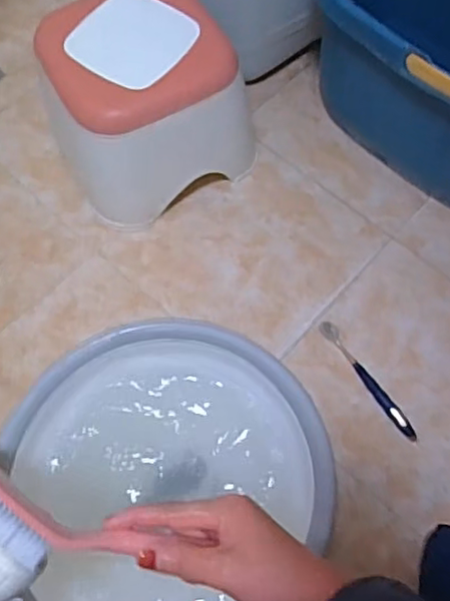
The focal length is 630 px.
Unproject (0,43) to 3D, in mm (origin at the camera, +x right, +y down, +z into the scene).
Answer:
(-371, -425, 1048)

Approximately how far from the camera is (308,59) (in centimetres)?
100.5

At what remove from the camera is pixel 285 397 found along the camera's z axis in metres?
0.69

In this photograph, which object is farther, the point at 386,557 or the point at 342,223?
the point at 342,223

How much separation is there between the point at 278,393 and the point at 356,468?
0.496 ft

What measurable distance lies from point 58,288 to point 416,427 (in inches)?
19.71

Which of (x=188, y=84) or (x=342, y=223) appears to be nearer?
(x=188, y=84)

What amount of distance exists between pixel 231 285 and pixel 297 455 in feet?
0.88

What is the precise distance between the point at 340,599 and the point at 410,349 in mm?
458

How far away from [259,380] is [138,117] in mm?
349

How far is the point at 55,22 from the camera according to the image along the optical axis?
79.0cm

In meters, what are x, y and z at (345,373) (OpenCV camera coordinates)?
(0.153, 0.092, 0.806)

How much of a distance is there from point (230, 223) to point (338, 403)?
295mm

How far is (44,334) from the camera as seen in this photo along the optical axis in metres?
0.84

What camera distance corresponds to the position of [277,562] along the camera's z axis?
0.43 meters

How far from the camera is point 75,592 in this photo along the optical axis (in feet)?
2.17

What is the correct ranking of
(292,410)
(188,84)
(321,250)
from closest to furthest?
1. (292,410)
2. (188,84)
3. (321,250)

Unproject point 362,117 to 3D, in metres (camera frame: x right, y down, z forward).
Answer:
(0.199, -0.265, 0.902)

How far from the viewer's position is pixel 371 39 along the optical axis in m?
0.74

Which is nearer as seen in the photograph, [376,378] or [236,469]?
[236,469]

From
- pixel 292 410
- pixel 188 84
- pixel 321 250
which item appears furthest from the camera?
pixel 321 250

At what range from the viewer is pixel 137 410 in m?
0.73

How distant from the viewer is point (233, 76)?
0.78 meters
